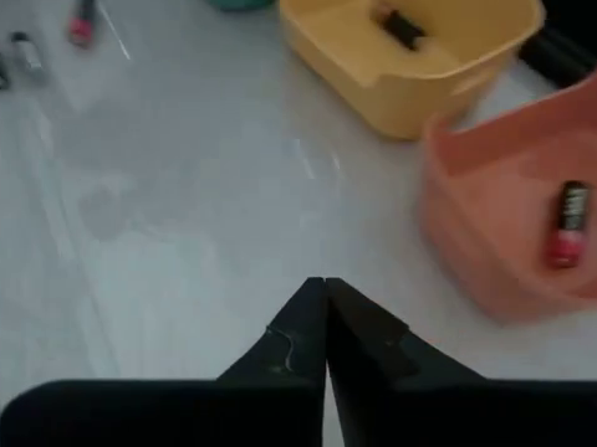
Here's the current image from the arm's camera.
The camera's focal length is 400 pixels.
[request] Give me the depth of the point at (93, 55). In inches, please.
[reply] 11.8 inches
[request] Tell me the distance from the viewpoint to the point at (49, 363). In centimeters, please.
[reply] 18.8 centimeters
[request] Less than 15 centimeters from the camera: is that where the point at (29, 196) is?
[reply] no
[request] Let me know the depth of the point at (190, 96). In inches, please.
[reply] 10.9 inches
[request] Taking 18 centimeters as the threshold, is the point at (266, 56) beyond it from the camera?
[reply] yes
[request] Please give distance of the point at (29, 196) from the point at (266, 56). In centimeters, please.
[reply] 18.6 centimeters
